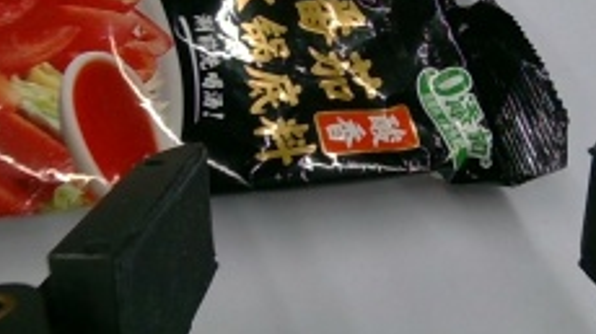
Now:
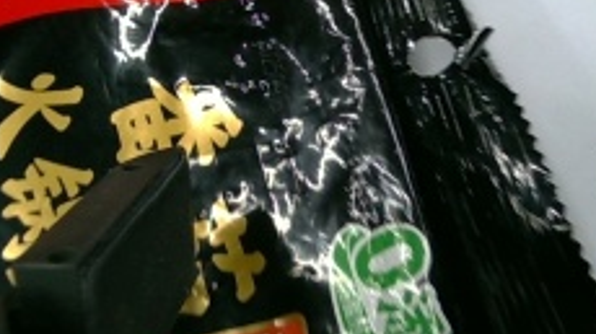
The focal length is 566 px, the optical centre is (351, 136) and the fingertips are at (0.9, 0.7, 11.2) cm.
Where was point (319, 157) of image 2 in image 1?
[408, 37]
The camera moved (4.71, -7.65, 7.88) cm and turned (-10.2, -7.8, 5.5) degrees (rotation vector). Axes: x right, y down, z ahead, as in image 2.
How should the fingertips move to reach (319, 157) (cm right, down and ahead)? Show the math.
Match in image 1: (408, 37)
Lens distortion: small
With the camera's turn undone = (408, 37) rotated by (10.2, 7.8, -5.5) degrees = (477, -84)
Disparity in y = -84 - 157 = -241 px
Pixels from centre = -84 - 136 = -220 px
Depth = (focal length * move down - pixels from centre * move ahead) / disparity = (566 * (-7.65) - (-220) * 7.88) / (-241) = (-4329.9 - (-1733.6)) / (-241) = -2596.3 / (-241) = 10.8 cm
Right of the camera = (x - centre x) * depth / focal length = (319 - 351) * 10.8 / 566 = -0.6 cm
Down from the camera = (y - centre y) * depth / focal length = (157 - 136) * 10.8 / 566 = 0.4 cm
From the fingertips = (right, down, depth) - fingertips = (-0.6, 0.4, 10.8) - (0.9, 0.7, 11.2) = (-1.5, -0.3, -0.4) cm
Would closing now pinch that exact spot? yes
